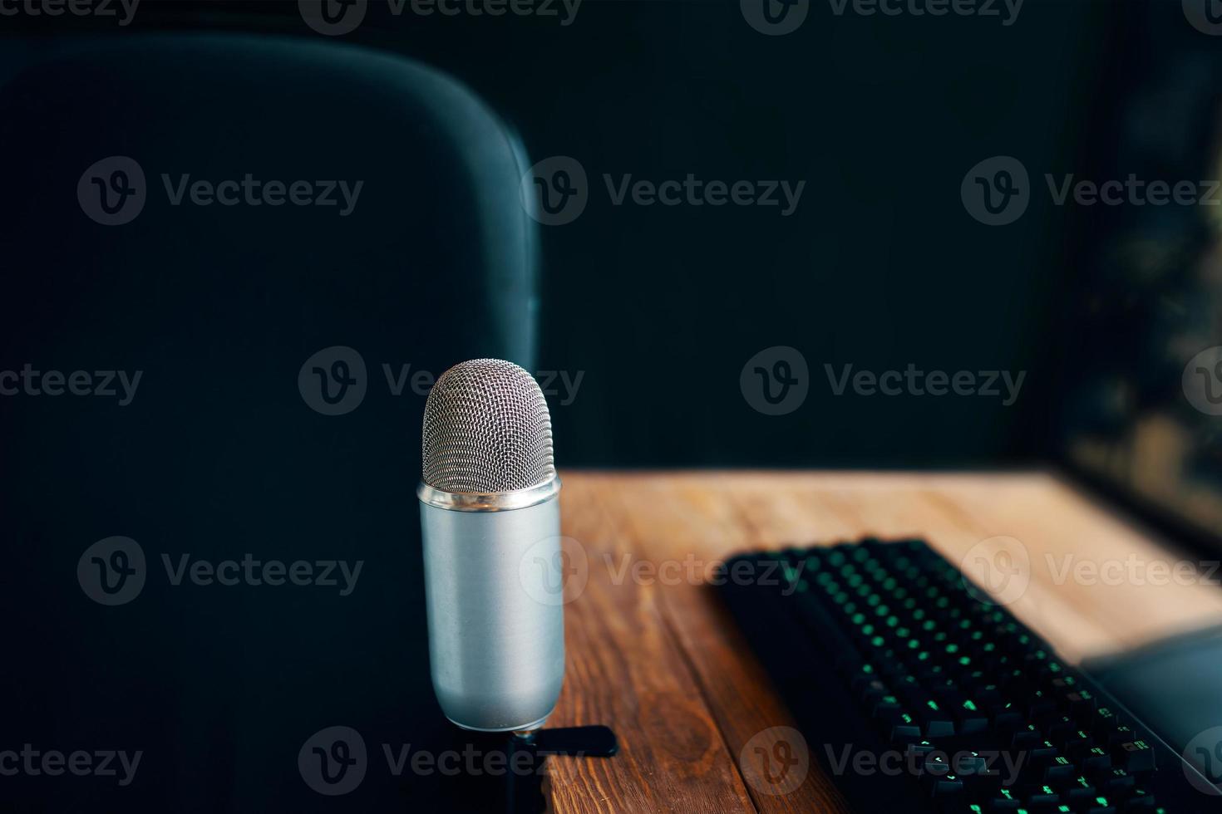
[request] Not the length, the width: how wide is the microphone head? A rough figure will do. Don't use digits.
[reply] Seven centimetres
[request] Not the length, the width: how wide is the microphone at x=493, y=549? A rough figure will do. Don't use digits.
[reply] Six centimetres
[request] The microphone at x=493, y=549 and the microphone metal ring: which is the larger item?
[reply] The microphone
